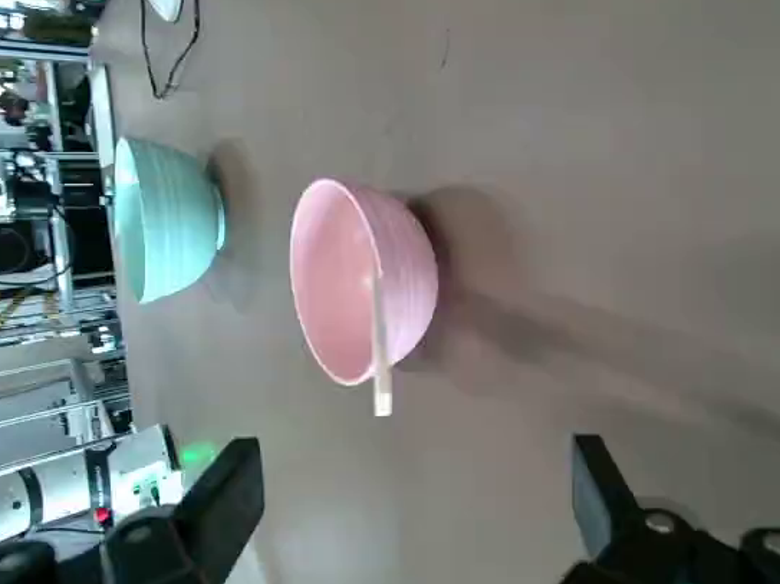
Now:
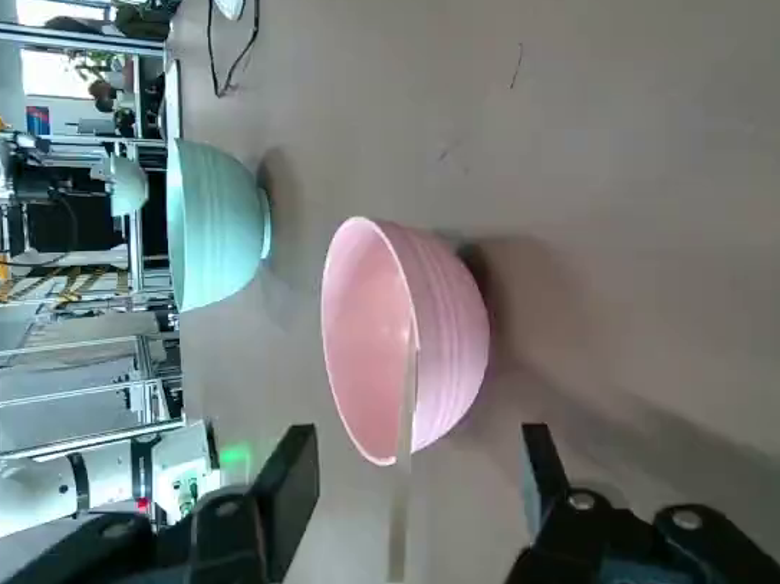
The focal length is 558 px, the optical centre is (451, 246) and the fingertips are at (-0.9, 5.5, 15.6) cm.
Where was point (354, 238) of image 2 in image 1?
[320, 199]
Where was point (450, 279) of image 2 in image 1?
[403, 224]
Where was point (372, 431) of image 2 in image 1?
[344, 361]
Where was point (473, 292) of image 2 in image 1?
[423, 237]
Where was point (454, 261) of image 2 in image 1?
[407, 213]
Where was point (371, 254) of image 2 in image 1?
[333, 214]
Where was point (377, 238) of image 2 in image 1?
[341, 196]
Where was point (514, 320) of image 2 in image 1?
[460, 258]
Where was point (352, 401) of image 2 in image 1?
[323, 342]
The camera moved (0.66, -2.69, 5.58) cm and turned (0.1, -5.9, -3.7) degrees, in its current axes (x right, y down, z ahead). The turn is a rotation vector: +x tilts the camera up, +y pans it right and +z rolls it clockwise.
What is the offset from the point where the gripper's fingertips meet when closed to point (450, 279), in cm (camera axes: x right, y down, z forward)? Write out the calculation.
Same point in image 1: (403, 224)
Lens distortion: small
With the camera's turn undone = (403, 224) rotated by (-0.1, 5.9, 3.7) degrees = (462, 224)
Disparity in y = 224 − 279 = -55 px
Pixels from centre = 224 − 246 = -22 px
Depth = (focal length × move down − pixels from centre × move ahead) ÷ disparity = (558 × (-2.69) − (-22) × 5.58) ÷ (-55) = (-1501.02 − (-122.76)) ÷ (-55) = -1378.26 ÷ (-55) = 25.1 cm
Right of the camera = (x − centre x) × depth ÷ focal length = (450 − 451) × 25.1 ÷ 558 = 0.0 cm
Down from the camera = (y − centre y) × depth ÷ focal length = (279 − 246) × 25.1 ÷ 558 = 1.5 cm
From the fingertips = (right, down, depth) − fingertips = (0.0, 1.5, 25.1) − (-0.9, 5.5, 15.6) = (0.9, -4.0, 9.5) cm
If I closed now, would that point be between the fingertips? no
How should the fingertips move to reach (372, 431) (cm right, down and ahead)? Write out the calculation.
Same point in image 1: (344, 361)
Lens distortion: small
With the camera's turn undone = (344, 361) rotated by (-0.1, 5.9, 3.7) degrees = (395, 355)
Disparity in y = 355 − 431 = -76 px
Pixels from centre = 355 − 246 = 109 px
Depth = (focal length × move down − pixels from centre × move ahead) ÷ disparity = (558 × (-2.69) − 109 × 5.58) ÷ (-76) = (-1501.02 − 608.22) ÷ (-76) = -2109.24 ÷ (-76) = 27.8 cm
Right of the camera = (x − centre x) × depth ÷ focal length = (372 − 451) × 27.8 ÷ 558 = -3.9 cm
Down from the camera = (y − centre y) × depth ÷ focal length = (431 − 246) × 27.8 ÷ 558 = 9.2 cm
From the fingertips = (right, down, depth) − fingertips = (-3.9, 9.2, 27.8) − (-0.9, 5.5, 15.6) = (-3.0, 3.7, 12.2) cm
If I closed now, would that point be between the fingertips? no
